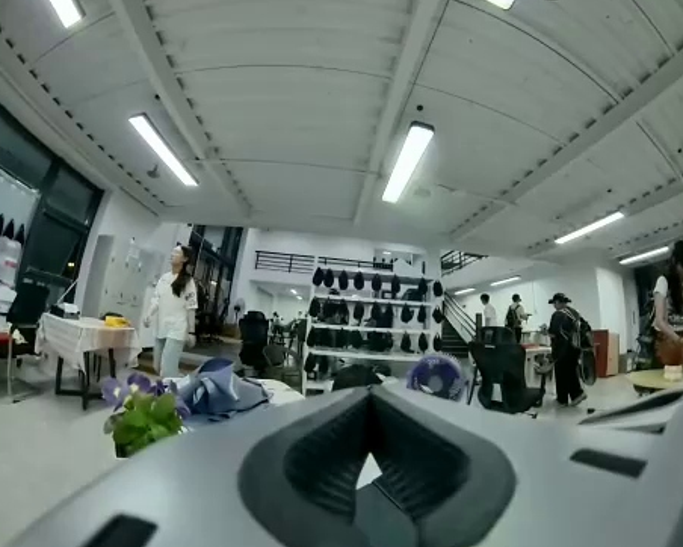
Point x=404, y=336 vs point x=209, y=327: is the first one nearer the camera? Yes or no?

yes

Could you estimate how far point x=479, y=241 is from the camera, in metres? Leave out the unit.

4.19

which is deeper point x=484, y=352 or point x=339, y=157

point x=339, y=157

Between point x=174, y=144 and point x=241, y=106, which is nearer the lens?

point x=241, y=106

